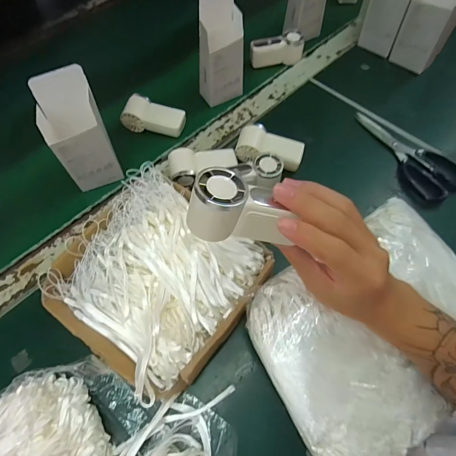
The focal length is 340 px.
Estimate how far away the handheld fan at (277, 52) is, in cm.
59.3
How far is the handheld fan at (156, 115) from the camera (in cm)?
53.2
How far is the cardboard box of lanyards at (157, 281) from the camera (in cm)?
38.5
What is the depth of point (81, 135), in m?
0.402
